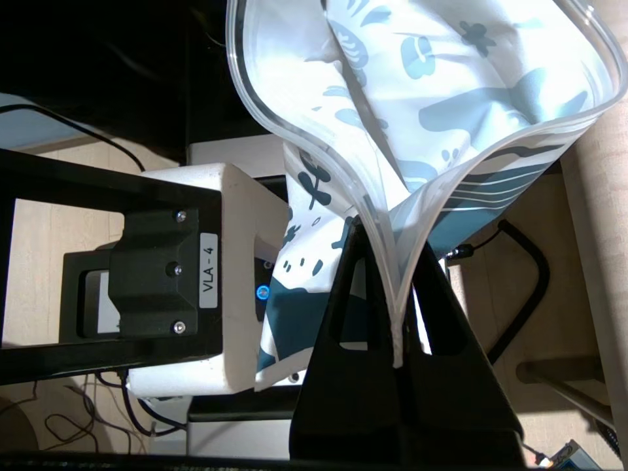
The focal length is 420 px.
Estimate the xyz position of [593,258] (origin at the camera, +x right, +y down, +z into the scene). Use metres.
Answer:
(0.181, 0.015, 0.259)

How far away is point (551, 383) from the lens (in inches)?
26.93

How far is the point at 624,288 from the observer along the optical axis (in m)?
0.238

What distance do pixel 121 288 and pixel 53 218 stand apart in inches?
50.42

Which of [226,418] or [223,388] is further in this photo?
[226,418]

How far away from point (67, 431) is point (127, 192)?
1.174 m

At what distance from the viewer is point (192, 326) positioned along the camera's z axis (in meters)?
0.228

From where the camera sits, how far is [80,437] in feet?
3.643

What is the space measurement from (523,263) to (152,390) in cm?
83.1

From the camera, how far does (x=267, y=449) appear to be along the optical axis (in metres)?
0.435

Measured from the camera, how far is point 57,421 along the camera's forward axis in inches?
44.85

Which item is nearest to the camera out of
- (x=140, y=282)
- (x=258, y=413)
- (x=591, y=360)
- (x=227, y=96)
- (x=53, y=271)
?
(x=140, y=282)

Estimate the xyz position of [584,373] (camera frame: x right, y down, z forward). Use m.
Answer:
(0.537, 0.274, 0.792)

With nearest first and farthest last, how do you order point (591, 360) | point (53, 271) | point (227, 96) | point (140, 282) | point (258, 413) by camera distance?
point (140, 282)
point (258, 413)
point (227, 96)
point (591, 360)
point (53, 271)

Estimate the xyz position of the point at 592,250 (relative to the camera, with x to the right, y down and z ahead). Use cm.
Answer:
(18.0, 1.0, 25.9)

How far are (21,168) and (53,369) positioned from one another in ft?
0.283

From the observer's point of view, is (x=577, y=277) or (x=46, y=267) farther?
(x=46, y=267)

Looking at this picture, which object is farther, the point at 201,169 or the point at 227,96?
the point at 227,96

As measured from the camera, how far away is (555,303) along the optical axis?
32.96 inches

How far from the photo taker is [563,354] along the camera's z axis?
0.811 m

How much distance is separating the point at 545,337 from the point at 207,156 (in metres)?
0.743

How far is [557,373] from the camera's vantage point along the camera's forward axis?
80.6 centimetres

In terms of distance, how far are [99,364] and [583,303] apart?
0.906m
